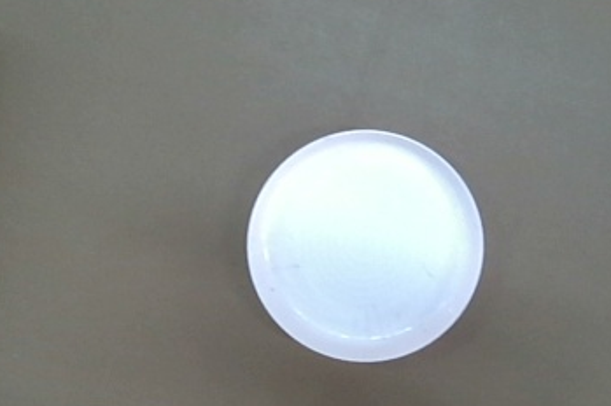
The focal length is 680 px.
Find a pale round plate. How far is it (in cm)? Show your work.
Pixel: (366, 237)
Endpoints: (247, 245), (482, 245)
Size in the image = 482 - 247 = 235 px
True size ≈ 18.7 cm
Depth = focal length · true size / size in the image = 680 · 18.7 / 235 = 54.1 cm
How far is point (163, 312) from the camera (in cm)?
57.7
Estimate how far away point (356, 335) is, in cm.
56.1
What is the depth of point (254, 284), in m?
0.55
